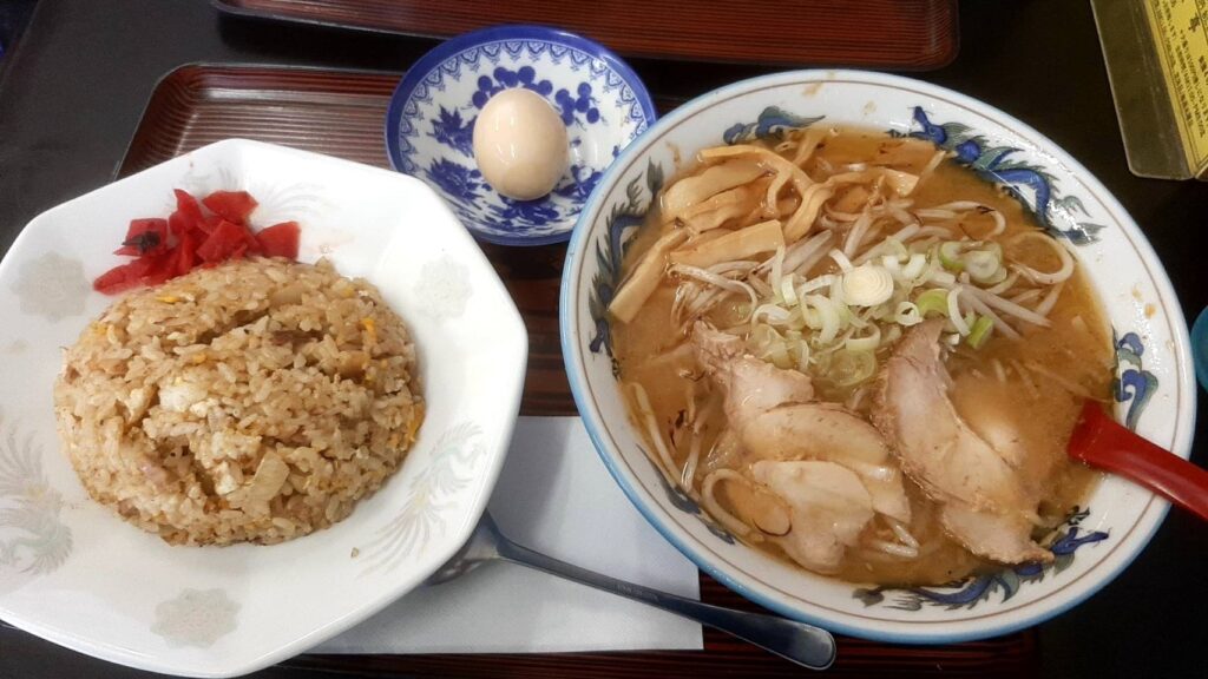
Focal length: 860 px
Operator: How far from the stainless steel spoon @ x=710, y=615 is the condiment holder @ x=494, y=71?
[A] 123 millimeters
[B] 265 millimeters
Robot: [B]
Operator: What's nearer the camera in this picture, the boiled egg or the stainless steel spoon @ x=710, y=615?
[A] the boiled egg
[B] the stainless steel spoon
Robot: [B]
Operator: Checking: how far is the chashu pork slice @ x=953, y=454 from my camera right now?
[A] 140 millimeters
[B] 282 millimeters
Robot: [B]
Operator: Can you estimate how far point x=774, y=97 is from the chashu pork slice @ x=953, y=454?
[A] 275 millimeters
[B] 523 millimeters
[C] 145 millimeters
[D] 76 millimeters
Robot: [C]
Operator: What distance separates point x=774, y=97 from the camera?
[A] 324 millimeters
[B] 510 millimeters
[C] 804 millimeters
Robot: [A]
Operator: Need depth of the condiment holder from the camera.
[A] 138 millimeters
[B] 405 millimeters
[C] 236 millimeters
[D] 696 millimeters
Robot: [B]
